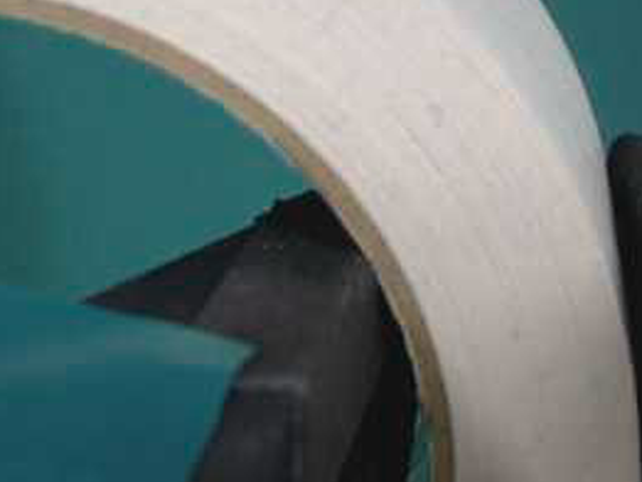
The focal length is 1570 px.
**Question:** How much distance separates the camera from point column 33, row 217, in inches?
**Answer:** 12.1 inches

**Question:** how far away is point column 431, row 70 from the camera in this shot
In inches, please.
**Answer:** 4.3 inches

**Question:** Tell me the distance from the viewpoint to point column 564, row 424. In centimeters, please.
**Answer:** 12.1 centimeters

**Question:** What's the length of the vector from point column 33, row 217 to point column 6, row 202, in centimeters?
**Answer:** 0.6 centimeters

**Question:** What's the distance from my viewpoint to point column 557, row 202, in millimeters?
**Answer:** 113 millimeters

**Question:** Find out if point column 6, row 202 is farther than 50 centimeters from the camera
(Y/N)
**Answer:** N

